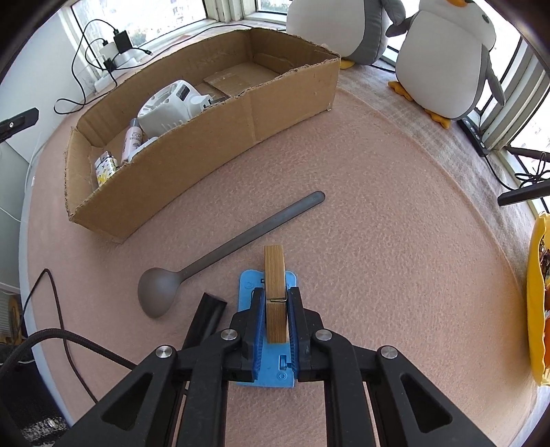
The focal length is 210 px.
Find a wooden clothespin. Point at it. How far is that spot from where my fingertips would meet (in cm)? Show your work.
Where the fingertips would meet: pixel (277, 297), depth ≈ 12.9 cm
Wooden clothespin: pixel (275, 281), depth ≈ 11.7 cm
Ahead = object depth - fingertip depth = 11.7 - 12.9 = -1.2 cm
Right of the fingertips ≈ -0.1 cm
Down from the fingertips ≈ -1.3 cm
Straight-line distance = sqrt(ahead^2 + right^2 + down^2) = sqrt((-1.2)^2 + (-0.1)^2 + (-1.3)^2) = 1.8 cm
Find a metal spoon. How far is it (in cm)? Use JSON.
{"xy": [157, 287], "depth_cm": 13.0}
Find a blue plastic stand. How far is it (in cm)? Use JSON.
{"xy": [275, 373], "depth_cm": 11.1}
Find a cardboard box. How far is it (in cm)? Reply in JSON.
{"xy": [277, 78], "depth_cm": 11.6}
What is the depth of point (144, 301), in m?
0.131
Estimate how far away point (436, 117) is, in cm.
18.4
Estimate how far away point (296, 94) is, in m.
0.140
